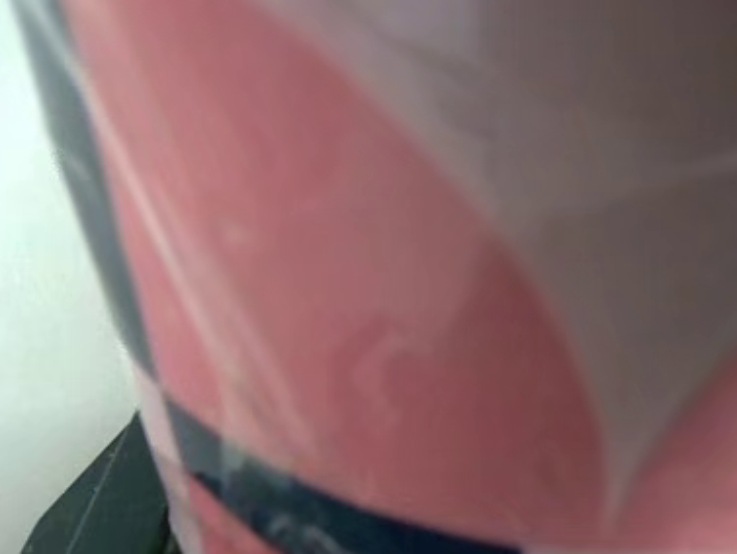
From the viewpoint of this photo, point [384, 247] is 49 millimeters away.
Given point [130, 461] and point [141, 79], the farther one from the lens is point [130, 461].
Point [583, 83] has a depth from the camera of 44 millimeters.
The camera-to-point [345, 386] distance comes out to 53 millimeters.
